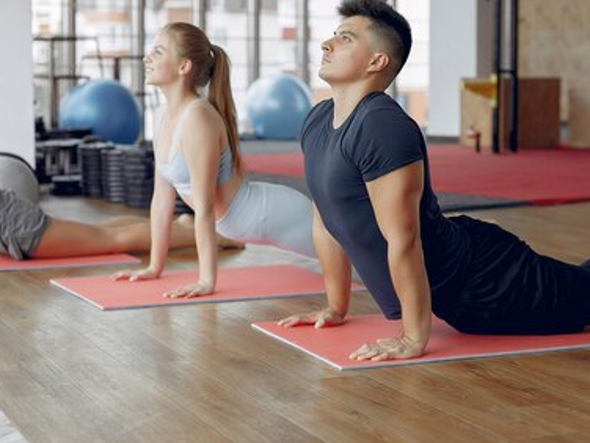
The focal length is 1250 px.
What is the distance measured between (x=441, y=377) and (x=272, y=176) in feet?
17.1

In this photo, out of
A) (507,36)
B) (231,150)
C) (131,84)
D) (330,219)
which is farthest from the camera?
(507,36)

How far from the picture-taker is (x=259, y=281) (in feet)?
13.6

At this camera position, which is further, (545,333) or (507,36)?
(507,36)

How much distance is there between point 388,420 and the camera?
8.04 ft

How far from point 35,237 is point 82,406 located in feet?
6.93

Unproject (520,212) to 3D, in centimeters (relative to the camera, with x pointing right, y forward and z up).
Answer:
(112, 624, 4)

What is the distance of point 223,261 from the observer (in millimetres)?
4747

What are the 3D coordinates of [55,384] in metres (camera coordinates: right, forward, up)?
(-0.53, 2.78, -0.36)

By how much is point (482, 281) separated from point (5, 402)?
45.4 inches

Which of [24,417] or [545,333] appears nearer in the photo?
[24,417]

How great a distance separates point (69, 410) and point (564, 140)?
34.0ft

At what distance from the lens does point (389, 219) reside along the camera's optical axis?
2.82m

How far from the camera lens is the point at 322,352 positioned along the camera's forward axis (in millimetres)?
3017

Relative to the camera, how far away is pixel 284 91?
11.8 meters

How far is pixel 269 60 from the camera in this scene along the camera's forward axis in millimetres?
13033

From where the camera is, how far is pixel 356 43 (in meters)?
2.93

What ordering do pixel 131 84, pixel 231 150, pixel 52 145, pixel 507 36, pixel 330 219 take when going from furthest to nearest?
pixel 507 36, pixel 131 84, pixel 52 145, pixel 231 150, pixel 330 219

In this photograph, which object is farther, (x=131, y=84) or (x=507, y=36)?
(x=507, y=36)

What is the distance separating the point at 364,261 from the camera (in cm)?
307

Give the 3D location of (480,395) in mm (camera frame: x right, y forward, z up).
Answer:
(391, 2642, -364)

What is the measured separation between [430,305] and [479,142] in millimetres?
7749

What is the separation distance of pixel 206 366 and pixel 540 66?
13.1m
